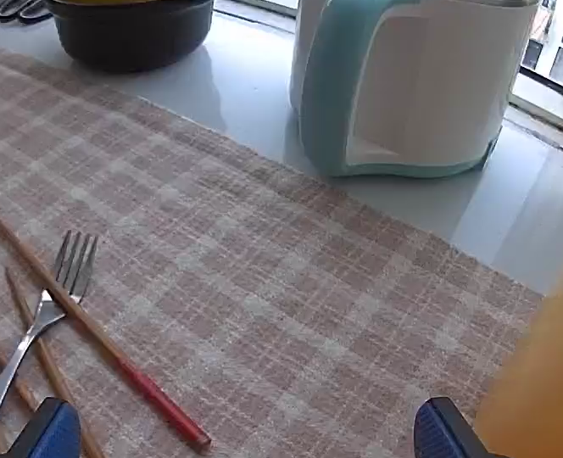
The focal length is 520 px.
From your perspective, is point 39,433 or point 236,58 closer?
point 39,433

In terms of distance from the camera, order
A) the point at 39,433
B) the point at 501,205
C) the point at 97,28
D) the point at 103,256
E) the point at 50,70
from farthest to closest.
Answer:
the point at 50,70, the point at 97,28, the point at 501,205, the point at 103,256, the point at 39,433

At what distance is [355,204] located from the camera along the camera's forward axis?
34.2 cm

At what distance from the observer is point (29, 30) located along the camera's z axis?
523mm

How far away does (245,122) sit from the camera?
40.2 cm

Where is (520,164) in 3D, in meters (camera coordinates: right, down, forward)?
(0.200, -0.056, 0.404)

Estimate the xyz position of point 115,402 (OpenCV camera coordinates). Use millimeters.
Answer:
(-79, 83, 232)

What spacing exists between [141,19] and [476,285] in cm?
32.8

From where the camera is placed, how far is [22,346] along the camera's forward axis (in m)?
0.235

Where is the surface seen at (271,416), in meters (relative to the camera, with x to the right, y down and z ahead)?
(-0.004, 0.088, 0.235)

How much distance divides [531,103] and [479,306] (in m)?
0.263

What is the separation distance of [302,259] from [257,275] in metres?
0.029

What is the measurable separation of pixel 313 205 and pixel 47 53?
0.338 metres

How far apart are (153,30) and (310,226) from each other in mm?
228

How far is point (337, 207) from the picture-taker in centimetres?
33.9

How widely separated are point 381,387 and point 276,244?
0.107 metres

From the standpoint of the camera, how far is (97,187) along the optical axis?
336 millimetres

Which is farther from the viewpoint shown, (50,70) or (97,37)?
(50,70)

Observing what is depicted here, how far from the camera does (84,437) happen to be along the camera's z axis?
21.3cm

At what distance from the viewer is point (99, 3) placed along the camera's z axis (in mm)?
389

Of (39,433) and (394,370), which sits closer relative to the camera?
(39,433)

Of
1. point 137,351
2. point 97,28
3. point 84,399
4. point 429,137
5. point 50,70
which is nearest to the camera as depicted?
point 84,399

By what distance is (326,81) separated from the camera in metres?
0.282
